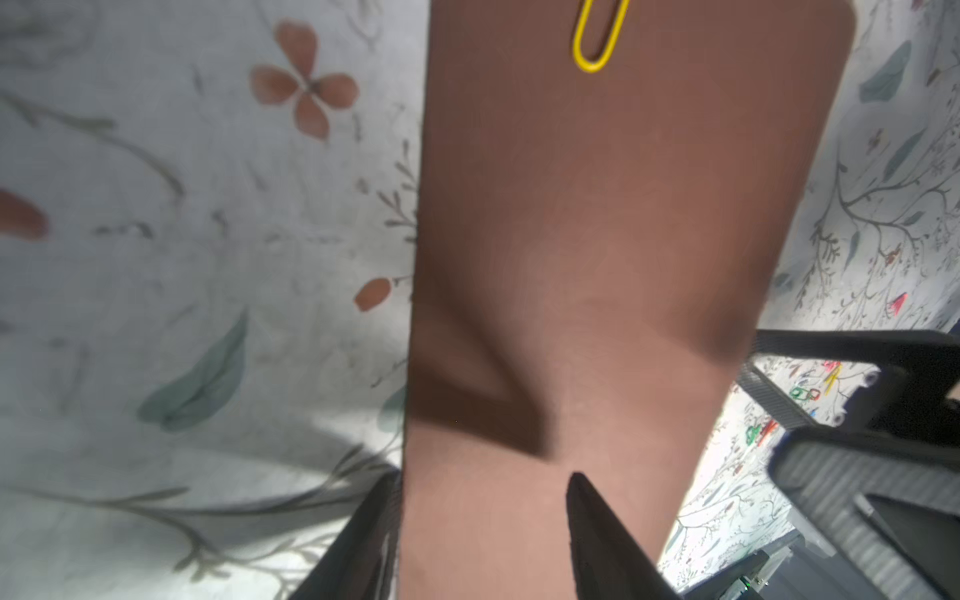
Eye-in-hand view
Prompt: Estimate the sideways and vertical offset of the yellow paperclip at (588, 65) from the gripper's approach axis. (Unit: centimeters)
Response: Right: 2.3 cm, up: 9.7 cm.

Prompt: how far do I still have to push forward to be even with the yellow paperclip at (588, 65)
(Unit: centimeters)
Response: 2.4 cm.

